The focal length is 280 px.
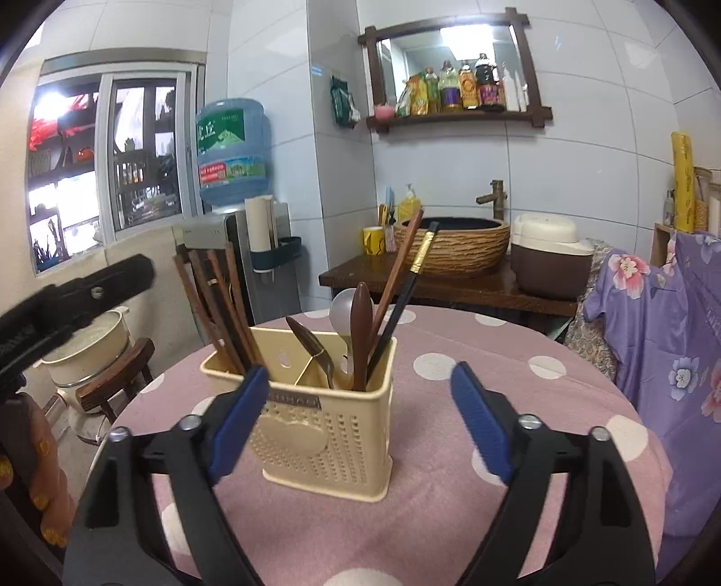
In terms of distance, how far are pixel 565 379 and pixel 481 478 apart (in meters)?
0.218

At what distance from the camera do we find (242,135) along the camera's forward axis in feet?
2.478

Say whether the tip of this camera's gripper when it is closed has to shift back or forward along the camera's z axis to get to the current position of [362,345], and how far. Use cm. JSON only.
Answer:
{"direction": "forward", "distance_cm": 6.2}

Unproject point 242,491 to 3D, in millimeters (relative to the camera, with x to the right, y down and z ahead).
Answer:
(-123, 210, 218)

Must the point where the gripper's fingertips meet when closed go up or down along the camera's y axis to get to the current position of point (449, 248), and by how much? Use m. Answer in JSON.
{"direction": "up", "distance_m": 0.154}

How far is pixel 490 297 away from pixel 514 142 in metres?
0.672

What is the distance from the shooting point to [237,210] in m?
0.776

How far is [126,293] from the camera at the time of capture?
0.095m

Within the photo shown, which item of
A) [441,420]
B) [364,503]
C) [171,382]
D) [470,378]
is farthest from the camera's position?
[171,382]

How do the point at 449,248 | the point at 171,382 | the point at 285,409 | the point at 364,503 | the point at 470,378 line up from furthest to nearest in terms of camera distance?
the point at 449,248
the point at 171,382
the point at 364,503
the point at 285,409
the point at 470,378

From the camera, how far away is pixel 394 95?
3.257ft

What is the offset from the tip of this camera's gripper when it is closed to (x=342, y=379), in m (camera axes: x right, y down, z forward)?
(-0.015, 0.038, 0.098)

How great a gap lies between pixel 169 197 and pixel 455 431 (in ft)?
4.013

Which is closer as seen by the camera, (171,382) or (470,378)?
(470,378)

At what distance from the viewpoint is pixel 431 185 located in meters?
1.070

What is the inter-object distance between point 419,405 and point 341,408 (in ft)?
0.693

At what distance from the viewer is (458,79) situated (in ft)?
2.528

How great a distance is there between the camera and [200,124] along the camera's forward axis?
2.340 feet

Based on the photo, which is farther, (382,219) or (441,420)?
(382,219)

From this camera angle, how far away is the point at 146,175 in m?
0.811

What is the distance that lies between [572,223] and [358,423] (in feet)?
2.240

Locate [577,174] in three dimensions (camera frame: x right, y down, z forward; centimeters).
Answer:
(83.4, -45.0, 74.0)

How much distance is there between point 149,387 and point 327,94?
103.2 centimetres

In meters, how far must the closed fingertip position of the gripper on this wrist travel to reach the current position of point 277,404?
0.082

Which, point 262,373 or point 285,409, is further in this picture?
point 285,409

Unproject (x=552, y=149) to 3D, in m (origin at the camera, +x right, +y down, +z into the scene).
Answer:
(0.735, -0.543, 0.759)

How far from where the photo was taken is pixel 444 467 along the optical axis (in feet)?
0.780
